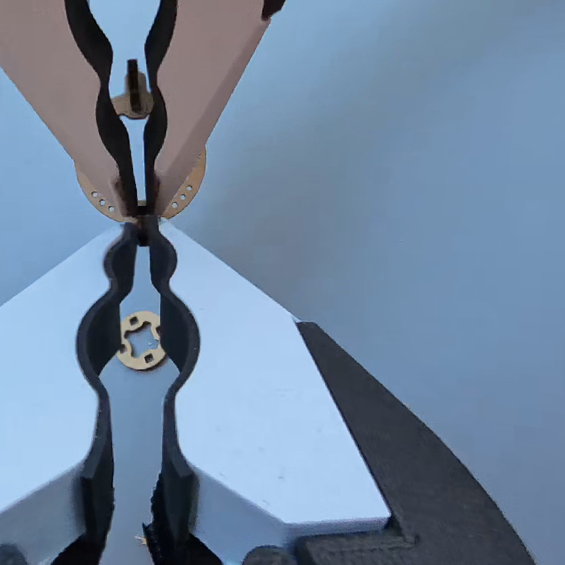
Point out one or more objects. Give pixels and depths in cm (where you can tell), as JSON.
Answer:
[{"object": "small flat wooden ring", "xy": [133, 345]}, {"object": "smooth grey table", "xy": [471, 256], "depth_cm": 19.4}, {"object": "thin perforated wooden disc", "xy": [188, 188]}]

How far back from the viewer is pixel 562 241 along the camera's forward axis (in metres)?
0.194

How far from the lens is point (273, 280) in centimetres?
19.5

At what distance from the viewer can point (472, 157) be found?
205 millimetres

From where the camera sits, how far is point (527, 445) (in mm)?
175

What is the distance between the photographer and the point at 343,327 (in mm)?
188

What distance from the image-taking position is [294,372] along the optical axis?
0.089 m

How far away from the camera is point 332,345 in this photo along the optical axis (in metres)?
0.096

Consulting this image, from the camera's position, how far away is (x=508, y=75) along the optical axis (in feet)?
0.703
